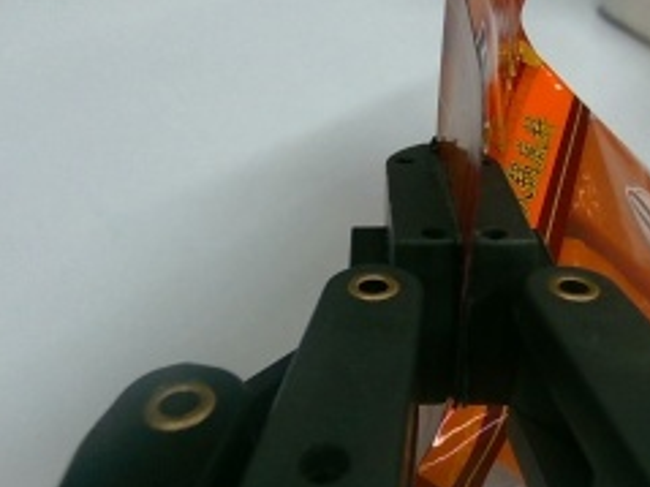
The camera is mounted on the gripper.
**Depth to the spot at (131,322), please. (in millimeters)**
216 mm

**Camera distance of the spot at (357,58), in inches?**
12.9 in

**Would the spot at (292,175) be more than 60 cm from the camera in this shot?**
nope

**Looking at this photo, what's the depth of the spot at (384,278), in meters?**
0.079 m

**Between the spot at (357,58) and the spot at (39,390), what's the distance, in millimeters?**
225 mm

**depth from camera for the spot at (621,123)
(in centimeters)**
32.4 cm

